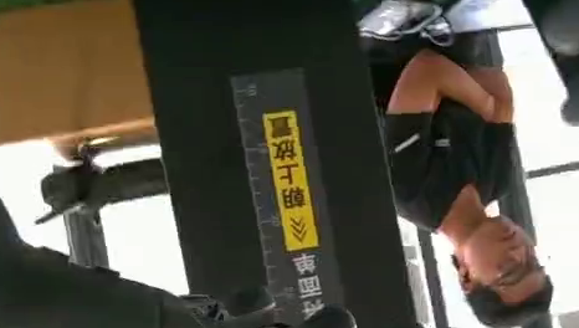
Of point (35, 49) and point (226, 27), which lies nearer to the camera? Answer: Point (226, 27)
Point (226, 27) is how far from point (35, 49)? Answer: 0.212 metres
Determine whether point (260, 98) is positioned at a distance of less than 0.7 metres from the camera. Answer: Yes
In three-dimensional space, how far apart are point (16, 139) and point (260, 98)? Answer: 0.249 metres
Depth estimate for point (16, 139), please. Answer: 0.477 metres
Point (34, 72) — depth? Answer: 0.473 metres
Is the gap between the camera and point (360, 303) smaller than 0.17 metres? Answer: No
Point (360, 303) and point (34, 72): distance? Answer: 0.335 metres
